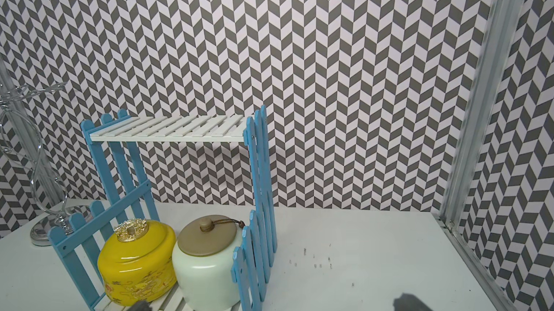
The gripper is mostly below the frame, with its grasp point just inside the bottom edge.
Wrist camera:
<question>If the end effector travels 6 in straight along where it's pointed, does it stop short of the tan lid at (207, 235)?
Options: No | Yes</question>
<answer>Yes</answer>
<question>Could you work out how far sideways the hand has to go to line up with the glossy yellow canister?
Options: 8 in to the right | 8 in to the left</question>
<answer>8 in to the left</answer>
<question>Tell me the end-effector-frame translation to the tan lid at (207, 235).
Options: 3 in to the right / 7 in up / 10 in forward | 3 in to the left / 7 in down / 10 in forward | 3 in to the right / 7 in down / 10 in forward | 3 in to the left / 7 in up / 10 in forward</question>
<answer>3 in to the left / 7 in down / 10 in forward</answer>
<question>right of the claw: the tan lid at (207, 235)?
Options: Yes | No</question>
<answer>No</answer>
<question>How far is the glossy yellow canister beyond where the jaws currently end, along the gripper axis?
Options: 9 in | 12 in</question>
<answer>9 in</answer>
